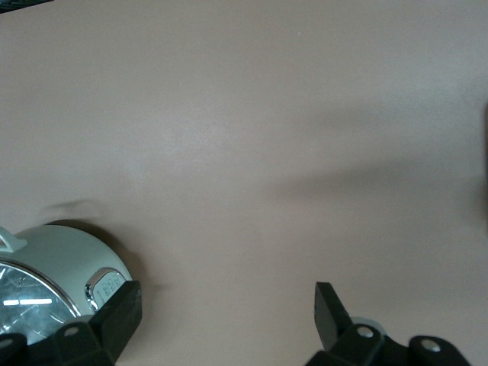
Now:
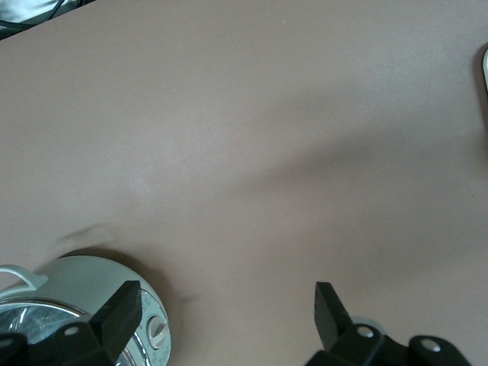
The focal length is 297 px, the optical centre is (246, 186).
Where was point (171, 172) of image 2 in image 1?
[164, 163]
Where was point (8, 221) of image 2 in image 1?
[5, 181]
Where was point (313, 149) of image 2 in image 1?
[307, 166]
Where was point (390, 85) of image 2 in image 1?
[395, 115]
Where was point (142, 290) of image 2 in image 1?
[116, 271]
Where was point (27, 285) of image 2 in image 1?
[5, 246]
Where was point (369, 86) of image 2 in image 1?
[374, 113]
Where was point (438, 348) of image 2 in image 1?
on the gripper
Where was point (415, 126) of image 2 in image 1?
[414, 161]
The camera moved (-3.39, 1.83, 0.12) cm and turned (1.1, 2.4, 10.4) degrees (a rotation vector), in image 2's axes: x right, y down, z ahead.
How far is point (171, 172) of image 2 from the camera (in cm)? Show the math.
Match in image 1: (164, 163)
Lens distortion: small
Corrected for the turn = (164, 163) rotated by (-1.1, -2.4, -10.4) degrees = (148, 185)
Shift in x = 148 - 171 = -23 px
Pixels from centre = 148 - 246 = -98 px
Depth = (focal length · move right - pixels from centre · move ahead) / shift = (297 · (-3.39) - (-98) · 0.12) / (-23) = (-1006.83 - (-11.76)) / (-23) = -995.07 / (-23) = 43.3 cm
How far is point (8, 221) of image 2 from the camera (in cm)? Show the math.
Match in image 1: (5, 181)
Lens distortion: small
Corrected for the turn = (5, 181) rotated by (-1.1, -2.4, -10.4) degrees = (-13, 233)
Shift in x = -13 - 8 = -21 px
Pixels from centre = -13 - 246 = -259 px
Depth = (focal length · move right - pixels from centre · move ahead) / shift = (297 · (-3.39) - (-259) · 0.12) / (-21) = (-1006.83 - (-31.08)) / (-21) = -975.75 / (-21) = 46.5 cm
